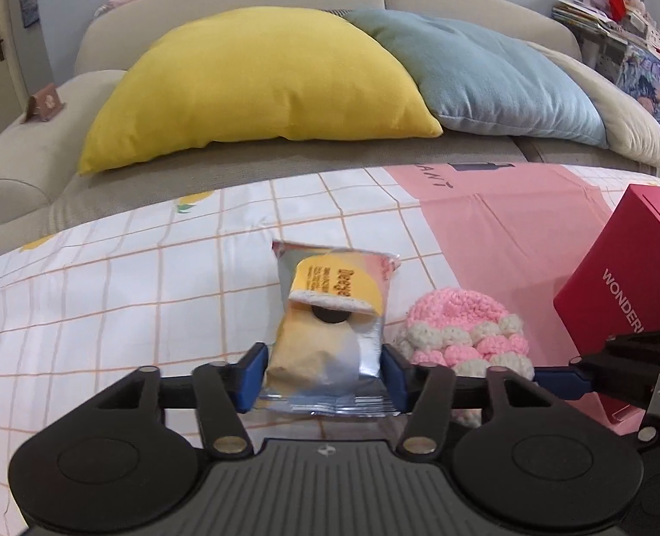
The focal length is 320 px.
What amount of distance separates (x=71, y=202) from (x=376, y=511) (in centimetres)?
47.8

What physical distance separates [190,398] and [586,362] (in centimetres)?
19.7

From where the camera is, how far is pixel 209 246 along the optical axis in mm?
245

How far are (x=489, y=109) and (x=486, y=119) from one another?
0.57 inches

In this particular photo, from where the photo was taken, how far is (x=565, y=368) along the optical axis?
0.455ft

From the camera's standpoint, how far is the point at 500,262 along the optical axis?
23.9 centimetres

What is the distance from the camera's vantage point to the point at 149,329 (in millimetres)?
197

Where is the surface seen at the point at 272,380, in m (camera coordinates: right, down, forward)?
(-0.025, 0.050, 0.135)

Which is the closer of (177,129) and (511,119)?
(177,129)

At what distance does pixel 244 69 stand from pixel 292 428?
0.341 meters

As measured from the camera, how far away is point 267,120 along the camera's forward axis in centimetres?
30.9

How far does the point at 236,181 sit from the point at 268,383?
24.6 centimetres

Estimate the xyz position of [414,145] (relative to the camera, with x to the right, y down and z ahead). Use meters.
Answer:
(0.102, -0.147, 0.357)

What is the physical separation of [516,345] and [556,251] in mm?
159

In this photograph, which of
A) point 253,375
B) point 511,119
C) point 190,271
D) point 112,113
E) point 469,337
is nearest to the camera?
point 253,375

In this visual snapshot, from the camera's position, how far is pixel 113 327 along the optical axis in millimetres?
195

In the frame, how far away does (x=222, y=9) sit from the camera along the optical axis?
0.678m

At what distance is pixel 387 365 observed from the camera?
0.419 ft

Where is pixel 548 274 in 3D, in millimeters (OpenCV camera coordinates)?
(190, 4, 233)

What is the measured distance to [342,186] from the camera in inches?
11.76

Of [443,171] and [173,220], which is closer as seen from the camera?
[173,220]

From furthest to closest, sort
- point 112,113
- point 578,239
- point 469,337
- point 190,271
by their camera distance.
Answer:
point 112,113 → point 578,239 → point 190,271 → point 469,337

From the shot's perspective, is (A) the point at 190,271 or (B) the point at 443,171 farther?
(B) the point at 443,171
